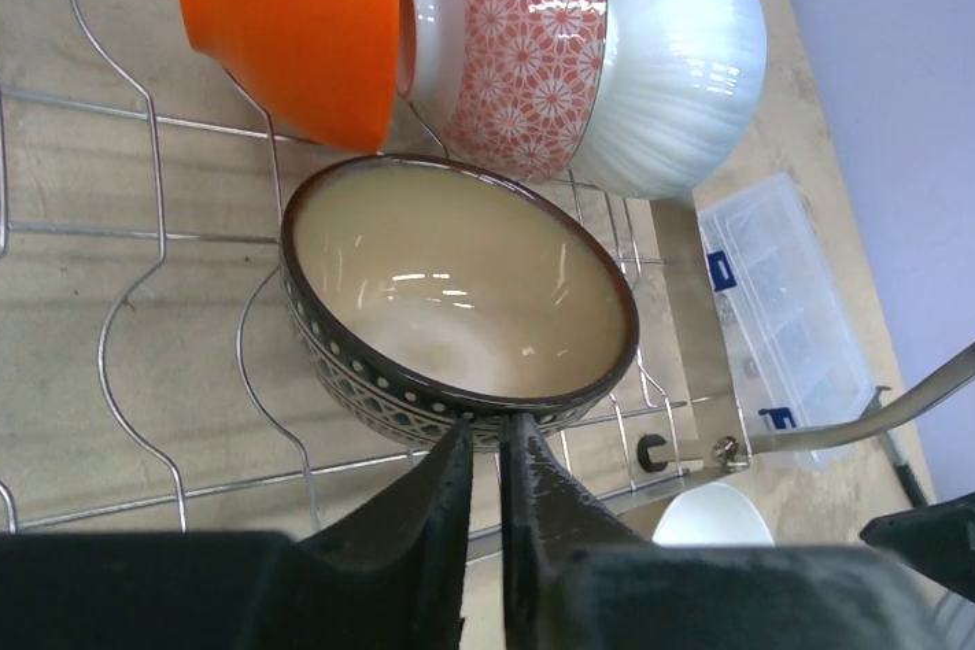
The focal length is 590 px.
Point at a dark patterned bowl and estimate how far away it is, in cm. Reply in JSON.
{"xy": [464, 306], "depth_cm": 20.8}
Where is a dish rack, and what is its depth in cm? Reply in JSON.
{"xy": [140, 416], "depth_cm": 21.2}
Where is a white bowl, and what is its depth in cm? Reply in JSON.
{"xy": [682, 77], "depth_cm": 24.1}
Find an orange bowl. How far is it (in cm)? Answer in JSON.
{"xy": [302, 43], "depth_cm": 16.7}
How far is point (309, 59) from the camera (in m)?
0.171
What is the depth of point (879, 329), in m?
0.635
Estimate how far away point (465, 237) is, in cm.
21.3
